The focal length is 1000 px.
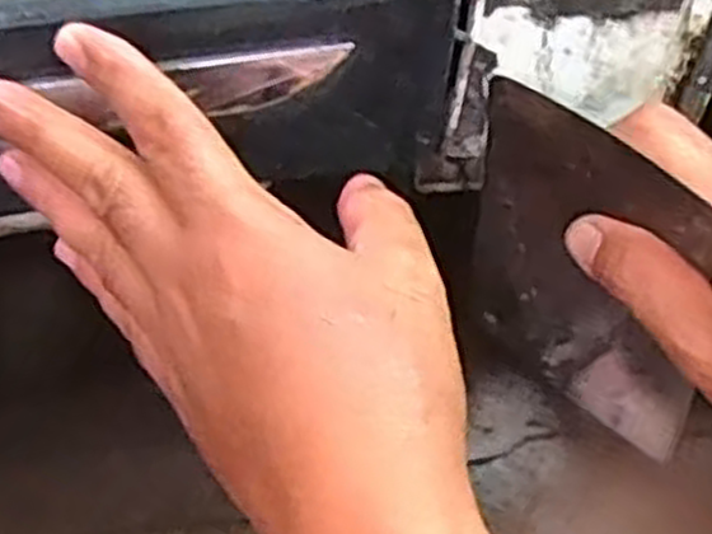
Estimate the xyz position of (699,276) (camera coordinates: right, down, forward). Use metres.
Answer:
(0.103, 0.003, 0.305)

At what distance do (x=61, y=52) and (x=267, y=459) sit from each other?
0.438ft

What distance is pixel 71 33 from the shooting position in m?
0.289

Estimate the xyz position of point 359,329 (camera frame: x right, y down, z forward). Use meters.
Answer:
(0.001, 0.016, 0.257)

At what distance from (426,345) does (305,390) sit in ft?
0.112

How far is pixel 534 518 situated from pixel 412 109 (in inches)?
18.61

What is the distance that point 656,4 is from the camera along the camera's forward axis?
320 mm

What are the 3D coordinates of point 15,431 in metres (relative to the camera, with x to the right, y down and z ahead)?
(-0.263, 0.127, 0.765)

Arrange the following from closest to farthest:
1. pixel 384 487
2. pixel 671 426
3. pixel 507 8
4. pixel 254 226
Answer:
1. pixel 384 487
2. pixel 254 226
3. pixel 507 8
4. pixel 671 426

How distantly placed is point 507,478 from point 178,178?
21.22 inches

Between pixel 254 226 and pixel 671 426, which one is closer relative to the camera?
pixel 254 226

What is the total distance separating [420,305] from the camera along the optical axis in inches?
10.58

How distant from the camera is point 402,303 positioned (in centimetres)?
26.5

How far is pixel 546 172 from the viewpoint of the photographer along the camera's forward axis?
341mm

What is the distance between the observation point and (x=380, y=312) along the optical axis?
0.857ft

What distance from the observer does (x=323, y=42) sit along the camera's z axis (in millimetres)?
311

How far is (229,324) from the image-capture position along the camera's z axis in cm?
26.1

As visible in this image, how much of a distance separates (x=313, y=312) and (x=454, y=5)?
0.114m

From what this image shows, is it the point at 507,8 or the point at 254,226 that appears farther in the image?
the point at 507,8

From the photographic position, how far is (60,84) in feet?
1.000

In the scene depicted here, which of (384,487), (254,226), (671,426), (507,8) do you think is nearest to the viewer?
(384,487)

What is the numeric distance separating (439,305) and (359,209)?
4.4 cm

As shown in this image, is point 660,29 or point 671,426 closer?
point 660,29
